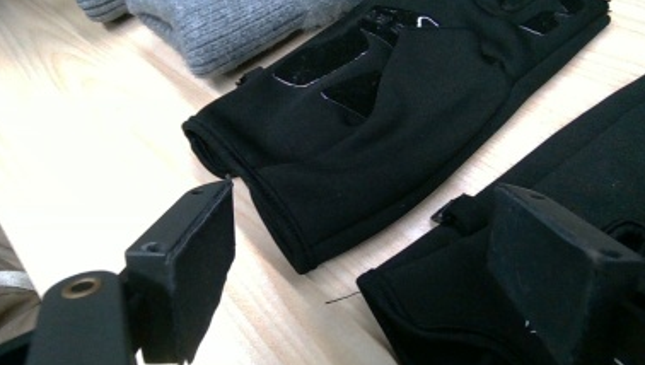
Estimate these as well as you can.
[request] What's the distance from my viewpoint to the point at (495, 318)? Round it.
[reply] About 10 centimetres from the camera.
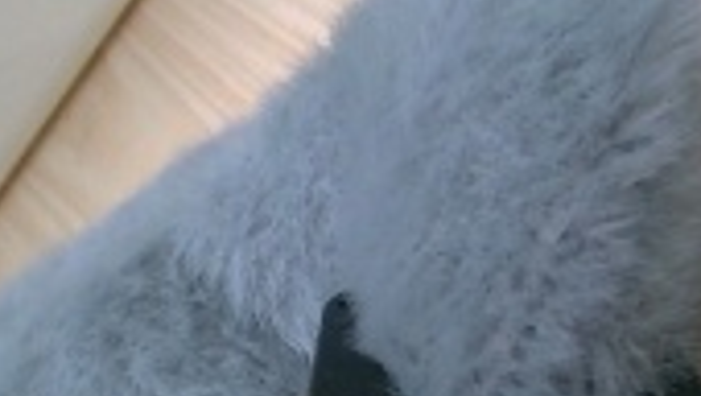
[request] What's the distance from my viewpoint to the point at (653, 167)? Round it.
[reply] About 8 centimetres from the camera.
